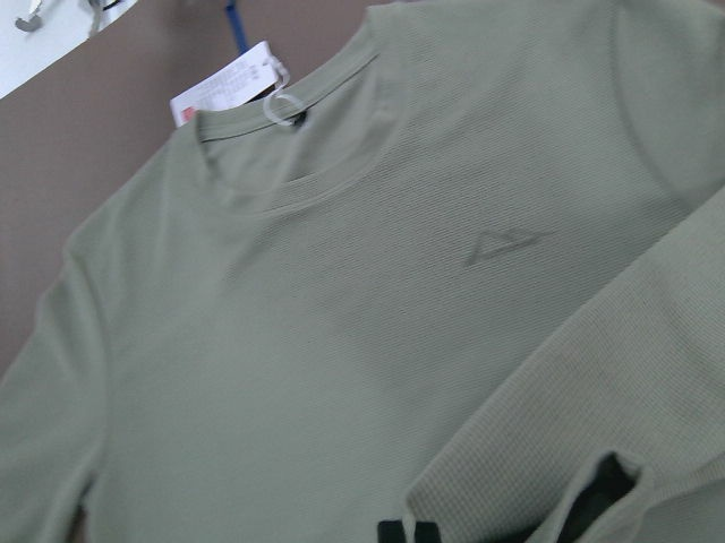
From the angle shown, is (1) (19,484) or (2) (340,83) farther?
(1) (19,484)

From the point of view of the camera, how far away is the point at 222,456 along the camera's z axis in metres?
0.384

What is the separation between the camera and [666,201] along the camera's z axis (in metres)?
0.296

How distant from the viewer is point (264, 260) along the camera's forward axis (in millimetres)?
394

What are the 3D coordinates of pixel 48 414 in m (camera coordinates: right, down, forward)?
(-0.276, 0.127, 0.456)

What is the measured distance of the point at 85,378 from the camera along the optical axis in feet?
1.461

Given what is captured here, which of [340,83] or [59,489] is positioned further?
[59,489]

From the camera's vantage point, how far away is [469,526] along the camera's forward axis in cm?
18.3

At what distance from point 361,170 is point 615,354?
0.216m

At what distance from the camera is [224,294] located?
1.320ft

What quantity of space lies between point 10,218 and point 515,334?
1.579 feet

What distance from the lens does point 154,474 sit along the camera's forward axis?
0.404 meters

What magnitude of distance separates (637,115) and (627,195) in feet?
0.154

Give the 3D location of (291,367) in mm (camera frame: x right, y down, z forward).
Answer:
(-51, 69, 373)

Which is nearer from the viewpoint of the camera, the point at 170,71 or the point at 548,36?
the point at 548,36

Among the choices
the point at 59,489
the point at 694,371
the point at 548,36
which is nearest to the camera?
the point at 694,371

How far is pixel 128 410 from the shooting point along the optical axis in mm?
422

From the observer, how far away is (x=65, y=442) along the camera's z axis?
17.48 inches

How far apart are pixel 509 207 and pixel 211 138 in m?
0.246

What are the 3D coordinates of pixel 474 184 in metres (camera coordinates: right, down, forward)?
(0.072, -0.056, 0.343)

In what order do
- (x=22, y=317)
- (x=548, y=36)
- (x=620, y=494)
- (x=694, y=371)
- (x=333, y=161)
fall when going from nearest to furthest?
(x=620, y=494) < (x=694, y=371) < (x=548, y=36) < (x=333, y=161) < (x=22, y=317)

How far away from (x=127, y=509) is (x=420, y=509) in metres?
0.326

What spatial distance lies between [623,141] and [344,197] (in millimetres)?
181
